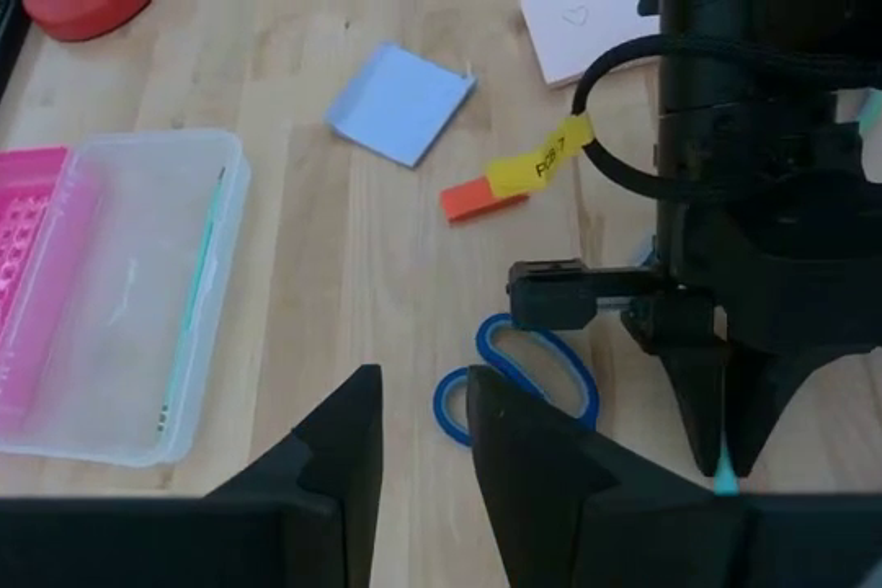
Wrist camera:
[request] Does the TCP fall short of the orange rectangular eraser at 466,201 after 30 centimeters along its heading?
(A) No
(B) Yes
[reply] A
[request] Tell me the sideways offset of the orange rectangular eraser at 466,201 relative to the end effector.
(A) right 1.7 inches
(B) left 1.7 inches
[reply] A
